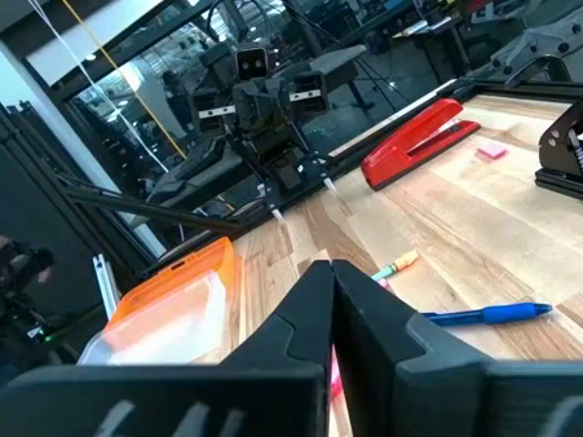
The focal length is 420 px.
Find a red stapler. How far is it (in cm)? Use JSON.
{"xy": [434, 131], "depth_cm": 60.4}
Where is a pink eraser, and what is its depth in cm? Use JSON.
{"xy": [491, 150], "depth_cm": 52.2}
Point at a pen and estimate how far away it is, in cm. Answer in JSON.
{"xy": [521, 312], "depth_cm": 29.1}
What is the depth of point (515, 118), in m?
0.570
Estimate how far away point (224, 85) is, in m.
0.578
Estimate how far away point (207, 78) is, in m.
0.579
